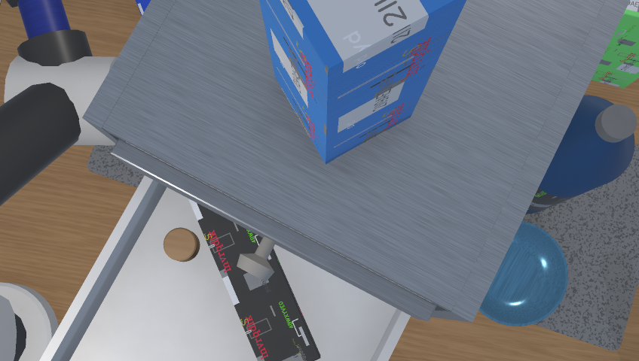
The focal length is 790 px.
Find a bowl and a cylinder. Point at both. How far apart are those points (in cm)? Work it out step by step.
Bowl: at (527, 280), depth ≈ 94.7 cm
Cylinder: at (181, 244), depth ≈ 66.3 cm
Offset in the image plane ≈ 37.3 cm
Depth offset = 94.7 - 66.3 = 28.4 cm
Straight-line distance = √(offset in the image plane² + depth offset²) = √(37.3² + 28.4²) = 46.9 cm
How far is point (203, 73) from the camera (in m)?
0.534
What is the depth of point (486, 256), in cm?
51.4
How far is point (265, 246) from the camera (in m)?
0.561
